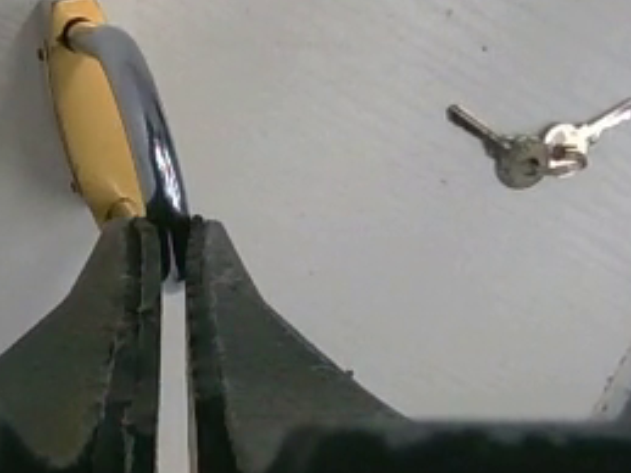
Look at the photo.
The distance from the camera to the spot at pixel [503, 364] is twelve inches.
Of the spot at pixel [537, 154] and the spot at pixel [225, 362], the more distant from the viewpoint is the spot at pixel [537, 154].
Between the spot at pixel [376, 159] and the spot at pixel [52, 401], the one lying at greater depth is the spot at pixel [376, 159].
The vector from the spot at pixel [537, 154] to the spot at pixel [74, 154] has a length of five inches.
